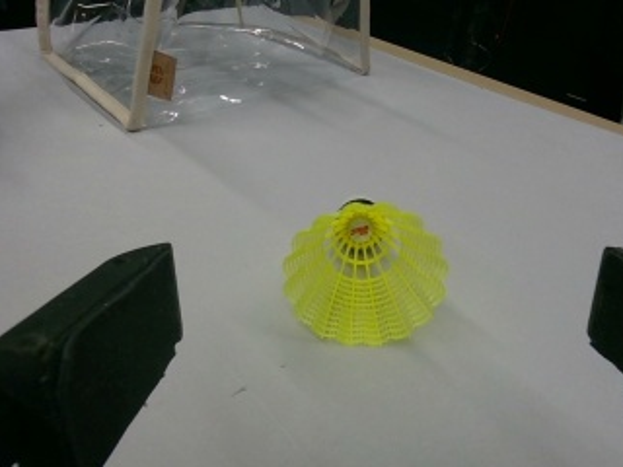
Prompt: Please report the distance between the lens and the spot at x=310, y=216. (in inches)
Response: 9.8in

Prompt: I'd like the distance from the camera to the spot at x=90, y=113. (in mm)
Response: 347mm

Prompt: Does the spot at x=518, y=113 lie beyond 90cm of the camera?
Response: Nope

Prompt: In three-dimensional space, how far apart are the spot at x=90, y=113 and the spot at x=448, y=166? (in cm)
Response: 28.0cm

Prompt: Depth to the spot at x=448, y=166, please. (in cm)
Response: 29.7cm

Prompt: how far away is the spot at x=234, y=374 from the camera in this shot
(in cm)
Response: 17.0cm

